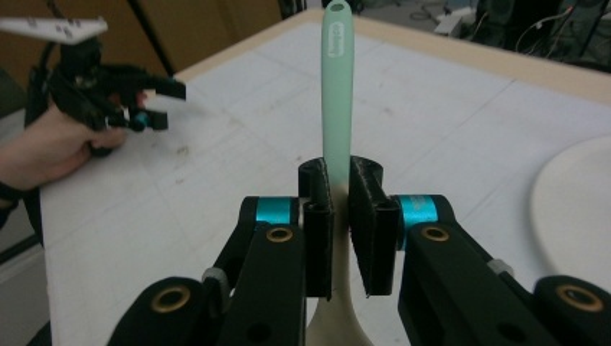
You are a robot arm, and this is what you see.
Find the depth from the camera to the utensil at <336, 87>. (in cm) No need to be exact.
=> Roughly 9 cm from the viewpoint.
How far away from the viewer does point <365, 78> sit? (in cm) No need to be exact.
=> 42 cm.
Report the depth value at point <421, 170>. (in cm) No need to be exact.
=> It's 29 cm away.
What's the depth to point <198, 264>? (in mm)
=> Depth: 269 mm.
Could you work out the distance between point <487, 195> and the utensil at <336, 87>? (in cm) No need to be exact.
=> Straight line: 22 cm.
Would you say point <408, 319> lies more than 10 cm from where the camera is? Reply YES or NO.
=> NO
